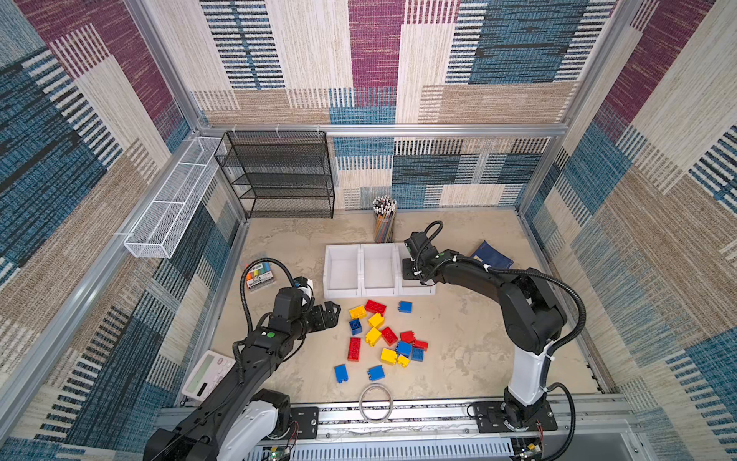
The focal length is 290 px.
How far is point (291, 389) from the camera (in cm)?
80.6
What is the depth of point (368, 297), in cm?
94.9
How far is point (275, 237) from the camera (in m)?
1.159
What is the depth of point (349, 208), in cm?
125.7
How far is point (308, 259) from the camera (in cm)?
108.0
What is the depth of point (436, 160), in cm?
109.3
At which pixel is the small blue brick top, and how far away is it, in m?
(404, 307), 0.945 m
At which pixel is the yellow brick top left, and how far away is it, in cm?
(359, 313), 93.2 cm
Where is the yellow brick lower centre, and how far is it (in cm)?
(374, 335), 87.1 cm
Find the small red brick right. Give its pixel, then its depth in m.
(419, 344), 0.875 m
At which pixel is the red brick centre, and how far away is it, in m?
(387, 334), 0.884 m
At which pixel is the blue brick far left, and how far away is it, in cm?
(341, 373), 81.8 cm
